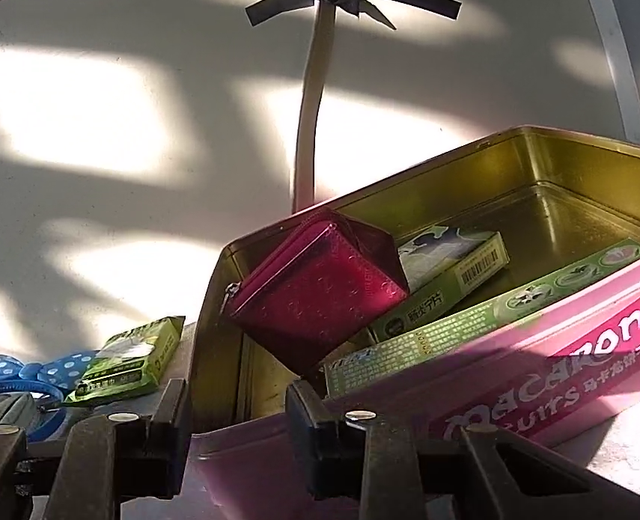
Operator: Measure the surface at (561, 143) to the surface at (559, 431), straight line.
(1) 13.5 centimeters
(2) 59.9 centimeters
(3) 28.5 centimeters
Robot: 3
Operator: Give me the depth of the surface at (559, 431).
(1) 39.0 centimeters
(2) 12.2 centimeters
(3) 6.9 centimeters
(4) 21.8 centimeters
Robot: 4
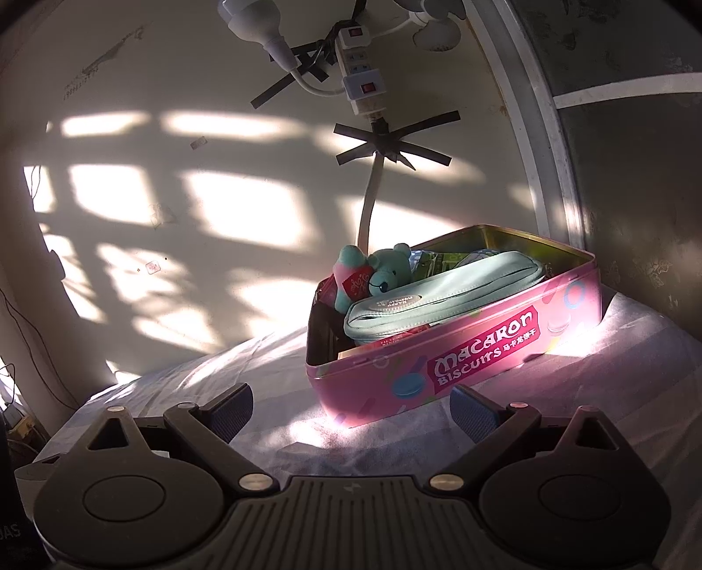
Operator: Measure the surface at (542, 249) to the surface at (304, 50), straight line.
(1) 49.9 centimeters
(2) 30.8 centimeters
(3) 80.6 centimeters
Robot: 1
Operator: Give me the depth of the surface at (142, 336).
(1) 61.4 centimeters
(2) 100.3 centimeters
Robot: 1
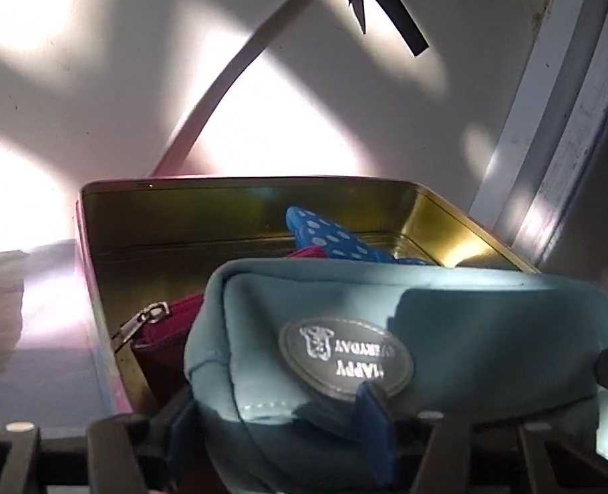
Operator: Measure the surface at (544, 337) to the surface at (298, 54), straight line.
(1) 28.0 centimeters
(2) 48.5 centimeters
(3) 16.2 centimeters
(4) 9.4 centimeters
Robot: 1
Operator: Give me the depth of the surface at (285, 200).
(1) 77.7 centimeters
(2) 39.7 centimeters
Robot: 2
